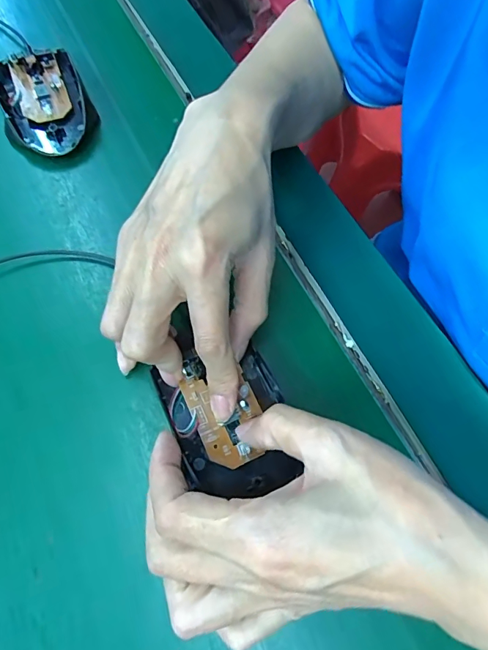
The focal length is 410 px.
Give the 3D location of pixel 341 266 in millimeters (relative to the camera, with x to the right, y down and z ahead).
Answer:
(64, -39, 270)

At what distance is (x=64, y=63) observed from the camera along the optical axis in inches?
12.94

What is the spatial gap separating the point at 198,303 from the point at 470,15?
0.18 metres

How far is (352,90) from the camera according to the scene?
0.30 meters

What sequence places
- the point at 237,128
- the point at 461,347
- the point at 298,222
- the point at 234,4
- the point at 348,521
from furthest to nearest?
the point at 234,4 > the point at 298,222 > the point at 461,347 > the point at 237,128 > the point at 348,521

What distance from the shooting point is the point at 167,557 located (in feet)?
0.57

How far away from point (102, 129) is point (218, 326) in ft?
0.72

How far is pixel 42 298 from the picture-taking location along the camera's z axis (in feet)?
0.85

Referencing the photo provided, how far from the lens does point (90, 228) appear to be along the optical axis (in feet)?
0.92

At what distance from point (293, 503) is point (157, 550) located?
6.4 centimetres

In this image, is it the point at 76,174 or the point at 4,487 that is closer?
the point at 4,487

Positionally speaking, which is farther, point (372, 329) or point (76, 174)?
point (76, 174)

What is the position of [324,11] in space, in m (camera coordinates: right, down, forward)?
(0.055, -0.217, 0.275)

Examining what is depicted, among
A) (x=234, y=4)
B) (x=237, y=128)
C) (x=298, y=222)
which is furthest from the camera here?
(x=234, y=4)

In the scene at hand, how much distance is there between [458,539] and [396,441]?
0.294ft

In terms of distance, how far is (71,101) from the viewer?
1.032 feet

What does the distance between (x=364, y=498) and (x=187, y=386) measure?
0.11 metres

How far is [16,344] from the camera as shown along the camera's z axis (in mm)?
248

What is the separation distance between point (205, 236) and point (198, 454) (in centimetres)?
11.6

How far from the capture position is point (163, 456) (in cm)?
19.4

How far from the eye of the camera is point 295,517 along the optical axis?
0.500ft

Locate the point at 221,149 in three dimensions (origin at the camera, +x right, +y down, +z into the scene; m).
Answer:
(-0.011, -0.088, 0.201)

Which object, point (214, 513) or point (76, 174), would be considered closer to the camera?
point (214, 513)
